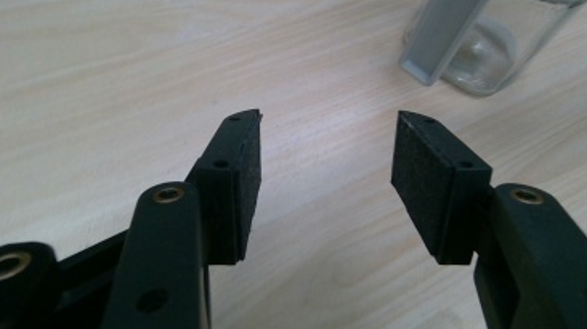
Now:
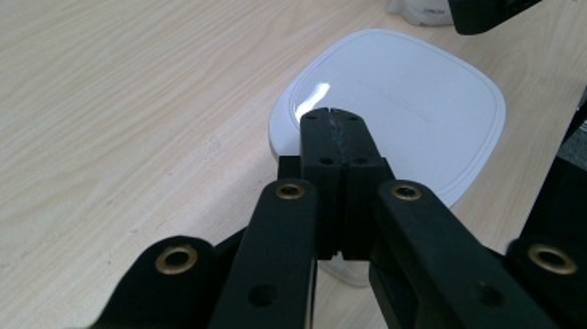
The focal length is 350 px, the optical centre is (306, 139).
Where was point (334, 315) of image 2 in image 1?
[548, 173]
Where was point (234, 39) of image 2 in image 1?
out of view
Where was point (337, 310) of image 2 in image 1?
[551, 171]
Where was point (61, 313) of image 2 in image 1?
[298, 73]
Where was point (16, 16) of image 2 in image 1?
out of view
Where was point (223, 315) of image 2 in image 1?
on the gripper
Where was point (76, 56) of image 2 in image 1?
out of view
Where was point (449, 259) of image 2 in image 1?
on the gripper
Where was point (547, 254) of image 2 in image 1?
on the gripper
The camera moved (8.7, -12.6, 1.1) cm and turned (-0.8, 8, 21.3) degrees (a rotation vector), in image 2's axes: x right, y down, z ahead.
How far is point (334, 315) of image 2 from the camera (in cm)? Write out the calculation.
Match in image 1: (548, 173)
Lens distortion: small
Without the rotation = (548, 173) rotated by (0.8, -8, -21.3) degrees = (478, 91)
Shift in y = 91 - 315 = -224 px
Pixels from centre = 91 - 139 = -48 px
Depth = (focal length * move down - pixels from centre * move ahead) / shift = (350 * (-12.6) - (-48) * 1.1) / (-224) = (-4410 - (-52.8)) / (-224) = -4357.2 / (-224) = 19.5 cm
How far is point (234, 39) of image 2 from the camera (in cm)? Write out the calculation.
Match in image 1: out of view, so can't triangulate
Depth ~ 32.3 cm
